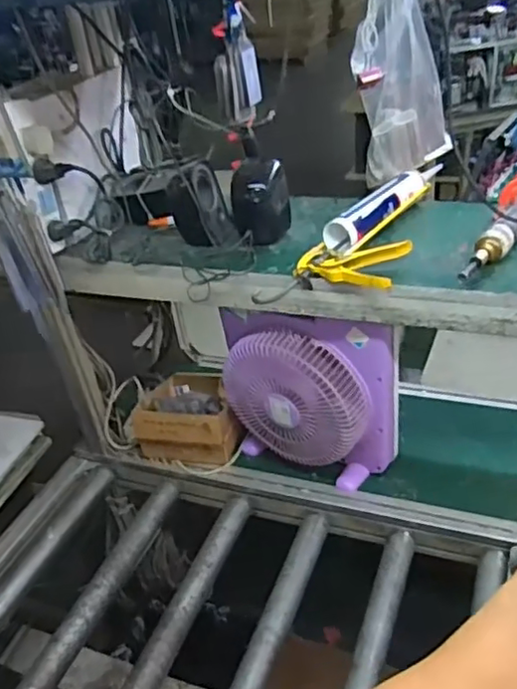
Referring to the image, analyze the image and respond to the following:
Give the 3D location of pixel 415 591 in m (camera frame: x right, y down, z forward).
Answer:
(0.262, 0.411, 0.956)

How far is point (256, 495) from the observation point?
112.2 centimetres

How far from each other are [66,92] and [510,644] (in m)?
0.962

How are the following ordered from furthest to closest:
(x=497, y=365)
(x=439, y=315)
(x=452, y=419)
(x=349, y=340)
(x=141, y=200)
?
1. (x=497, y=365)
2. (x=452, y=419)
3. (x=141, y=200)
4. (x=349, y=340)
5. (x=439, y=315)

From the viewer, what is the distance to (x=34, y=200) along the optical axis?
0.955 metres

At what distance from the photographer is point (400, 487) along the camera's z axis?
104.3cm

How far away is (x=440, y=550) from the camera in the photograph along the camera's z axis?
0.961m

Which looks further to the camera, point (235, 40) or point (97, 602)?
point (235, 40)

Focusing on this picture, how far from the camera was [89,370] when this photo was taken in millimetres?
1145

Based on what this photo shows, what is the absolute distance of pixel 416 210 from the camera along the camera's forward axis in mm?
1015

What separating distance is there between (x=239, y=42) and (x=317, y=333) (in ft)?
2.534

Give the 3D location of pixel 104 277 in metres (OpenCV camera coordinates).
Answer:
(-0.239, -0.097, 0.990)

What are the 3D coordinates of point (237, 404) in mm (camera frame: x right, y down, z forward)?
(-37, 110, 1081)

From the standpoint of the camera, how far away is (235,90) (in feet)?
4.776

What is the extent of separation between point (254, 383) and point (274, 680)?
1.931ft

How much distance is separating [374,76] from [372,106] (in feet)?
0.147

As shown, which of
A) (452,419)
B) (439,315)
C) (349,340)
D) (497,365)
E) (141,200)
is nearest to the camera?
(439,315)

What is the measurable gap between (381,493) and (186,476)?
375 millimetres

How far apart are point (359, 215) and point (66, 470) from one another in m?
0.743

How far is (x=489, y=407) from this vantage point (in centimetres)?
116.9

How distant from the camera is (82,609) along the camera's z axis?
0.905 m

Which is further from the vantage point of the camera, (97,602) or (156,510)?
(156,510)

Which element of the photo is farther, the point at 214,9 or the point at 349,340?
the point at 214,9
